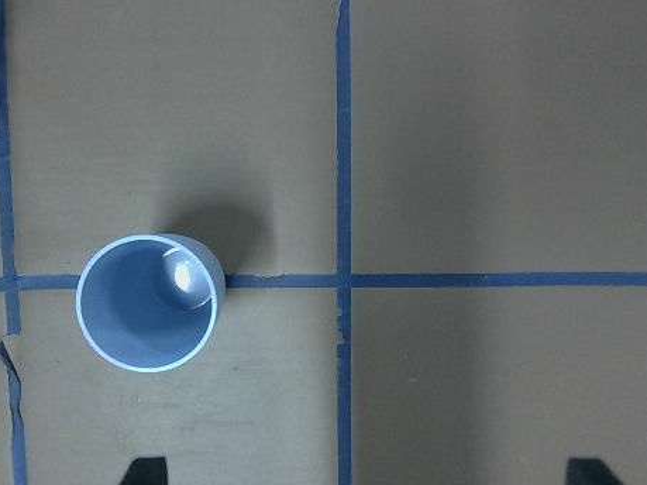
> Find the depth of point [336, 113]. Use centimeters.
44.7
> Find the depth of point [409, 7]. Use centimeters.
43.9
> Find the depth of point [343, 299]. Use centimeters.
46.3
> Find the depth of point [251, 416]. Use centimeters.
47.3
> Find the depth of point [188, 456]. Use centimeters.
47.6
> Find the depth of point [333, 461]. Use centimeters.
47.7
